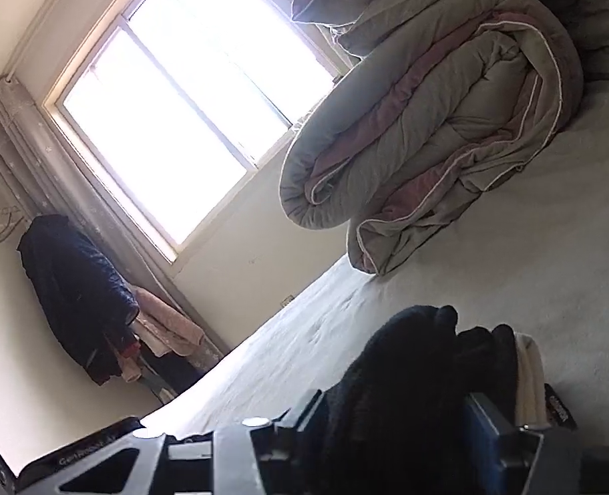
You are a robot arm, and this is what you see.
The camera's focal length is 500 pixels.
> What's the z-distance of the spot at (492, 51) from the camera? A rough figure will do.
0.6 m
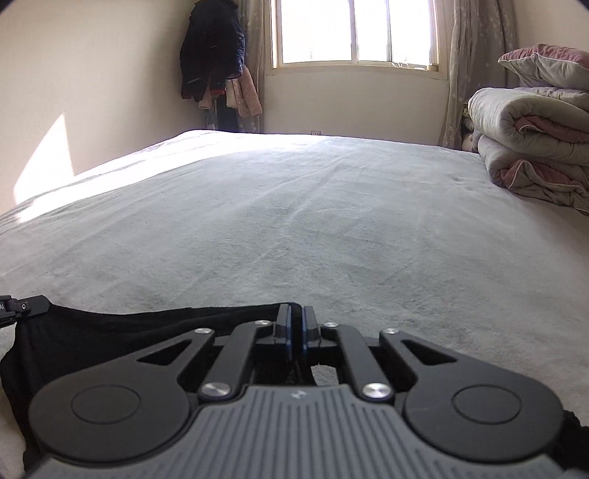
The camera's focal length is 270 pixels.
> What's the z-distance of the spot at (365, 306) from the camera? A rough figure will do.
0.2 m
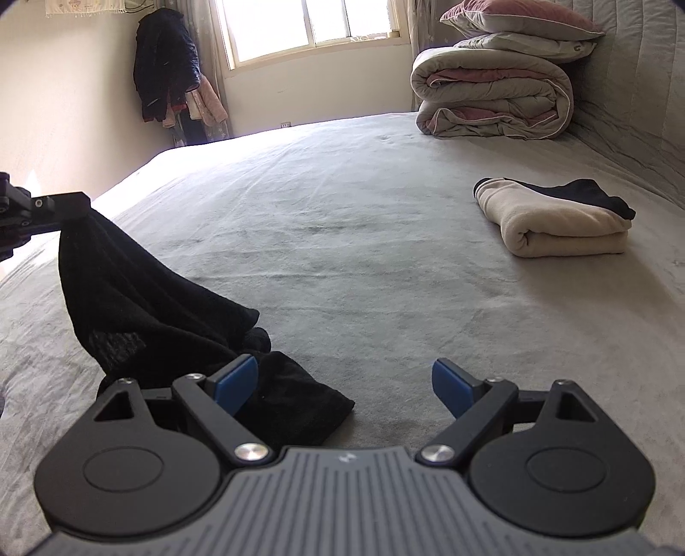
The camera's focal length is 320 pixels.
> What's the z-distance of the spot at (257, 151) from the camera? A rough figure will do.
1.0 m
